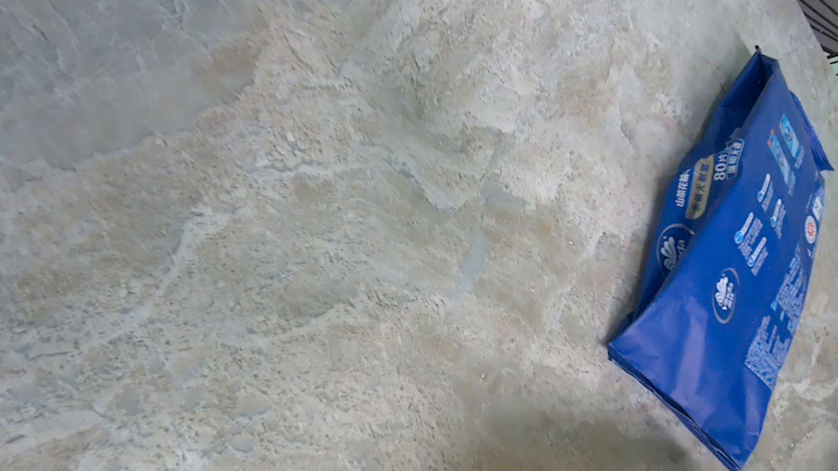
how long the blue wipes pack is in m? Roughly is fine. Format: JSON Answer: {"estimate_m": 0.20}
